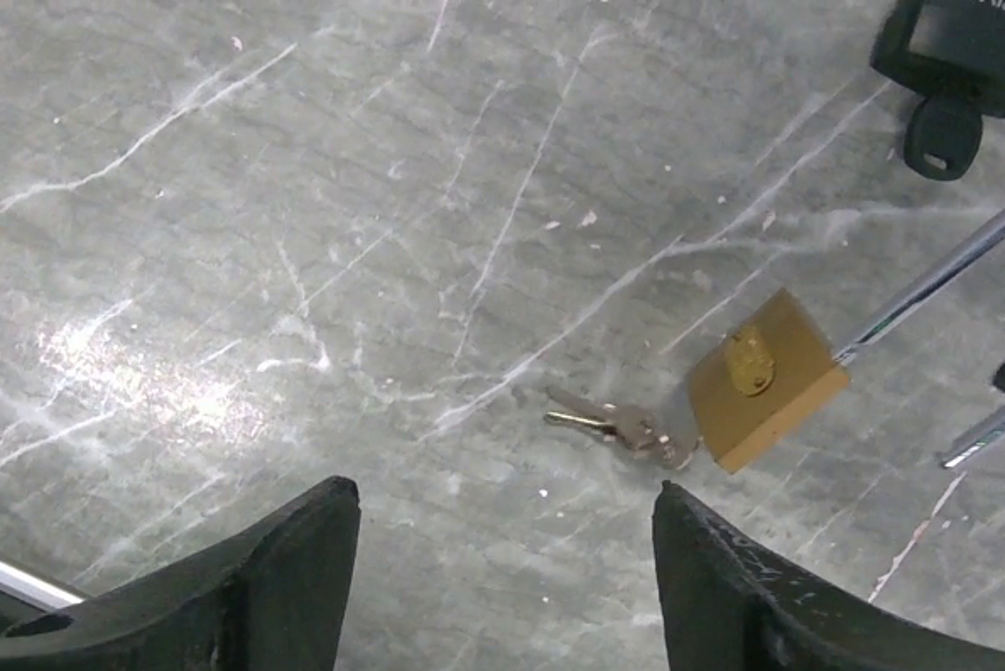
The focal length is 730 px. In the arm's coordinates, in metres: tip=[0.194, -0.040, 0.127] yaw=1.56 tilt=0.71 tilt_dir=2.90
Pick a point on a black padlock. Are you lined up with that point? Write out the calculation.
Black padlock: at (966, 48)
Spot straight below the gripper: (457, 389)
Error right in the image ≈ 0.165 m
Error up in the image ≈ 0.116 m
Image right, in the arm's axes = (cos(yaw), sin(yaw)) = (cos(1.56), sin(1.56)) = (0.011, 1.000)
Image up, in the arm's axes = (-sin(yaw), cos(yaw)) = (-1.000, 0.011)
Move = error right × image right + error up × image up = 0.165 × (0.011, 1.000) + 0.116 × (-1.000, 0.011) = (-0.114, 0.166) m
New position = tip + move = (0.194, -0.040) + (-0.114, 0.166) = (0.080, 0.126) m
Distance to move = √((-0.114)² + 0.166²) = 0.201 m
Lined up (within 0.02 m)? 0.201 ≥ 0.02, so no
